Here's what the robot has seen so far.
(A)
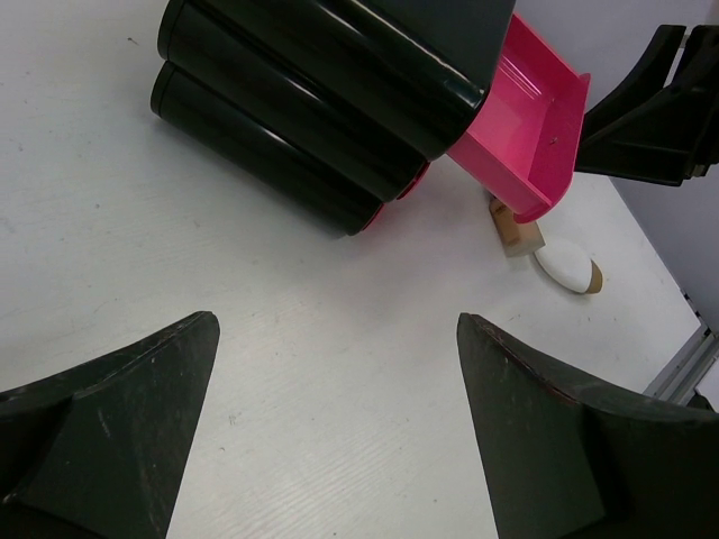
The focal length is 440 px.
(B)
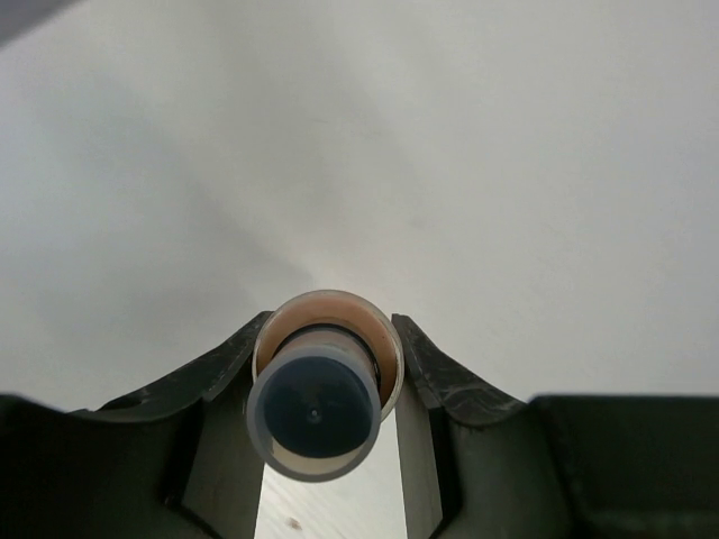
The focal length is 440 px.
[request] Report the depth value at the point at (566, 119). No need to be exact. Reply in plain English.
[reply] Approximately 0.25 m.
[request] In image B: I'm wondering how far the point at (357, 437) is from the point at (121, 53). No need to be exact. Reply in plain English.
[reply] 0.21 m or so.
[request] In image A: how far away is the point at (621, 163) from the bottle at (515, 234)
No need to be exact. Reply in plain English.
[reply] Just about 0.17 m.
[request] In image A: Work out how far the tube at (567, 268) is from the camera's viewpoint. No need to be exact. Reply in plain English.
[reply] Around 0.50 m.
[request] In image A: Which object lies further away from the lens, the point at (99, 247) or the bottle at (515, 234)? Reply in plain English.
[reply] The bottle at (515, 234) is further away.
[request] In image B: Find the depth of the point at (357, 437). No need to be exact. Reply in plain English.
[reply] Around 0.03 m.
